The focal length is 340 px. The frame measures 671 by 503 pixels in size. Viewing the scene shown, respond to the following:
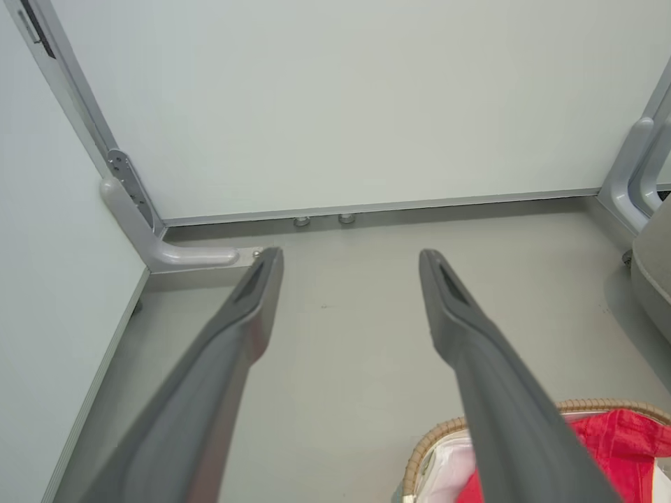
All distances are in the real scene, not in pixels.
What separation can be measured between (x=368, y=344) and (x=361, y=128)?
343mm

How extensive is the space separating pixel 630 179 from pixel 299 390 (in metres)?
0.756

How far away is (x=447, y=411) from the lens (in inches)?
18.10

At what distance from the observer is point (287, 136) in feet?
1.809

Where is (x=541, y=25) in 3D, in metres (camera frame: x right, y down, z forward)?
(0.295, -0.324, 0.466)

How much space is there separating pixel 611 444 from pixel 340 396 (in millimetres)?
304

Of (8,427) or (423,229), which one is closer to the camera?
(8,427)

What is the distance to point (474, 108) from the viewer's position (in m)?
0.545

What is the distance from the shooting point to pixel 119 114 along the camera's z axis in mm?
502

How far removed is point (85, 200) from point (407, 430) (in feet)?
1.636

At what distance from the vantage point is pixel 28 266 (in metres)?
0.337

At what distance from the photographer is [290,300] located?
599 mm

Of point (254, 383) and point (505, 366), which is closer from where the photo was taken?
point (505, 366)

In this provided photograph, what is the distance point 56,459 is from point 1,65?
400 mm

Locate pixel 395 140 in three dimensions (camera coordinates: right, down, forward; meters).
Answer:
(0.102, -0.187, 0.571)

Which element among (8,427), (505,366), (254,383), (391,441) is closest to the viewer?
(505,366)

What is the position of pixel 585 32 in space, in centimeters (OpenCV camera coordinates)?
(37.0, -32.4, 47.6)

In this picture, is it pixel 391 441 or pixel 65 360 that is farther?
pixel 391 441

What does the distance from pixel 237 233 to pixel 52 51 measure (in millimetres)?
408

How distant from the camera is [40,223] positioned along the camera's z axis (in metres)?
0.353

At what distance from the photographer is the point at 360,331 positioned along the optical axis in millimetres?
551

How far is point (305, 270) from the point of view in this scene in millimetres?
648

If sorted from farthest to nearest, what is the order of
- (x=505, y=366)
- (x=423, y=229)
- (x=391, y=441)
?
(x=423, y=229) → (x=391, y=441) → (x=505, y=366)
